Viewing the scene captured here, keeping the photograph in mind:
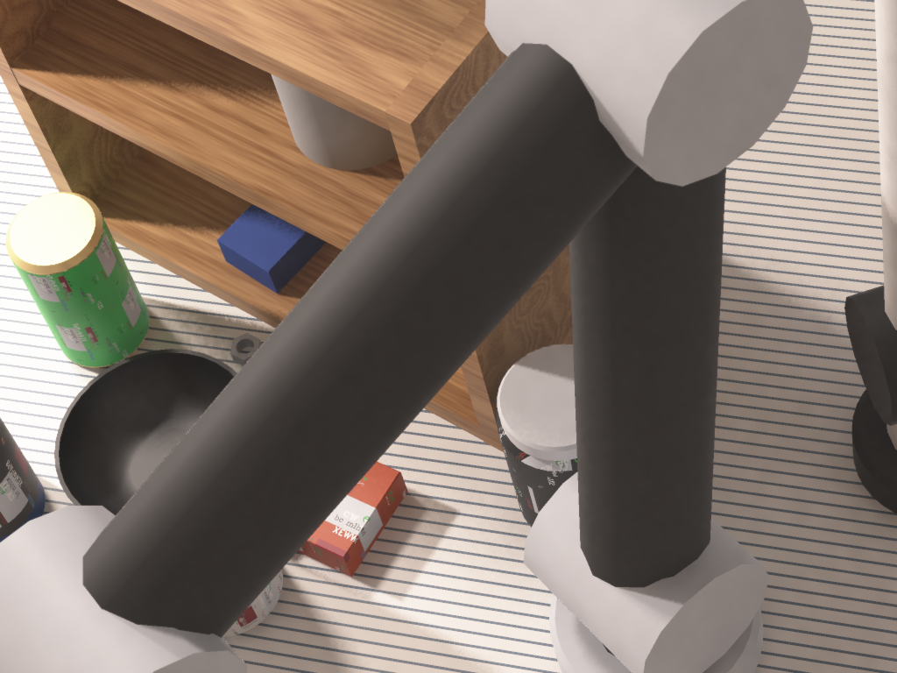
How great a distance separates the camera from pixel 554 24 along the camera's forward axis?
0.997 m

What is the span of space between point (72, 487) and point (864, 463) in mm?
509

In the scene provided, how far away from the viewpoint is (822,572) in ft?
4.753

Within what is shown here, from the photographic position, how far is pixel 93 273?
60.72 inches

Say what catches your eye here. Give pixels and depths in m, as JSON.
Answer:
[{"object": "can", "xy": [78, 279], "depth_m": 1.537}, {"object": "block", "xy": [267, 247], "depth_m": 1.601}]

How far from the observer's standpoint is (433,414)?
1.558m

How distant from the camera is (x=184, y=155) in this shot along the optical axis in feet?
4.848

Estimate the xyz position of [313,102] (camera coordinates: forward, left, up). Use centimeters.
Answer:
(139.7, 8.0, 13.9)

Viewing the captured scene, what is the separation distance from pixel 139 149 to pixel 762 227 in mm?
453

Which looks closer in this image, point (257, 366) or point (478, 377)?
point (257, 366)

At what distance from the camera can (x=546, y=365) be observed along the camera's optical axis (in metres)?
1.420

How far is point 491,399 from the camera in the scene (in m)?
1.480

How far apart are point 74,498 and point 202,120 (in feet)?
0.847

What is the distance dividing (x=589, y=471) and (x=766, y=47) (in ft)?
1.080

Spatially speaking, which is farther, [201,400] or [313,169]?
[201,400]

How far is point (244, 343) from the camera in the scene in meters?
1.610

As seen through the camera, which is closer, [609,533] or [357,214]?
[609,533]

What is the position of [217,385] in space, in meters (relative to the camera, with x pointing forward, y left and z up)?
(1.571, 0.154, -0.032)
